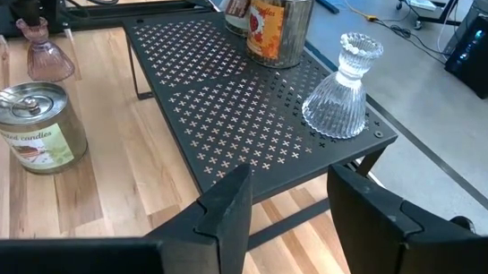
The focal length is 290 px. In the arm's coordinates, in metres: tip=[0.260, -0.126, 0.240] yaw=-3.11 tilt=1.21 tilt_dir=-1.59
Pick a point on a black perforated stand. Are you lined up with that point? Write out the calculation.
Black perforated stand: at (253, 98)
Going straight down, the gripper lands: below the picture
Error right in the picture ≈ -0.012 m
Error up in the picture ≈ 0.188 m
Picture right, in the arm's axes = (cos(yaw), sin(yaw)) = (cos(-3.11), sin(-3.11)) = (-1.000, -0.032)
Picture up, in the arm's axes = (-sin(yaw), cos(yaw)) = (0.032, -1.000)
Move = error right × picture right + error up × picture up = -0.012 × (-1.000, -0.032) + 0.188 × (0.032, -1.000) = (0.018, -0.188) m
Target = tip + move = (0.260, -0.126) + (0.018, -0.188) = (0.278, -0.314) m
Length of the move = √(0.018² + (-0.188)²) = 0.189 m
Lined up (within 0.02 m)? 0.189 ≥ 0.02, so no
